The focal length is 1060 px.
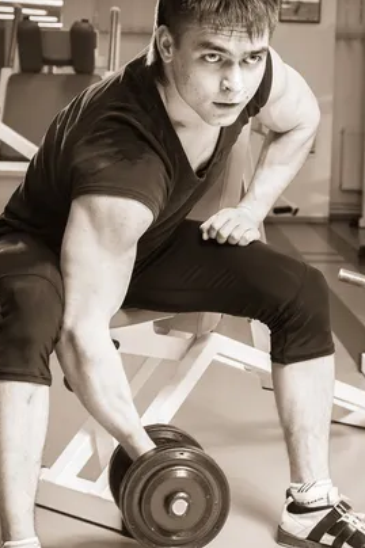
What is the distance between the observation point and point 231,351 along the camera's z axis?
7.79 feet

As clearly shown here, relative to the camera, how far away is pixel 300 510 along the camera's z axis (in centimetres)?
207

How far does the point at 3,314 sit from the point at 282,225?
240 inches

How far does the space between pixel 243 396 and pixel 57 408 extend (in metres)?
0.57

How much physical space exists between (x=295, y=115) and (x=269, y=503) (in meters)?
0.85

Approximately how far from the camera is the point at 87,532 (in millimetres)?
2175

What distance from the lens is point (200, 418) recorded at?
3.01 m

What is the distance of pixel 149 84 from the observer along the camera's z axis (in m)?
1.79

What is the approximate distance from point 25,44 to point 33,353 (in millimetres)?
3885

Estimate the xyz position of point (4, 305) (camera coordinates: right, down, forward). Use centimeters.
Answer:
(-29, 5, 175)

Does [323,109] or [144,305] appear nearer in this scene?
[144,305]

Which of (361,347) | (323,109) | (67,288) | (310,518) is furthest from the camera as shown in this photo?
(323,109)

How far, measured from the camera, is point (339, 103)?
808 centimetres

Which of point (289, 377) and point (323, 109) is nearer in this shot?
point (289, 377)

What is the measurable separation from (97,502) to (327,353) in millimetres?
637

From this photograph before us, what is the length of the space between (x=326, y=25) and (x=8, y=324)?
649 cm

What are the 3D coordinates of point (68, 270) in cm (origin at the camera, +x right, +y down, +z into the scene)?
(-18, -1, 171)

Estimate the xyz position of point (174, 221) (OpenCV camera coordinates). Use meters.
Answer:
(-0.01, -0.09, 1.93)

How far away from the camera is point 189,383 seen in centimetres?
226

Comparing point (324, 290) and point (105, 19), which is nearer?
point (324, 290)

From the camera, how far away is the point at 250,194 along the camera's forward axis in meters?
2.16

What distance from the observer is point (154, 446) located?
5.64 feet

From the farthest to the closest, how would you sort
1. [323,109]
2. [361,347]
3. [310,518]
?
1. [323,109]
2. [361,347]
3. [310,518]
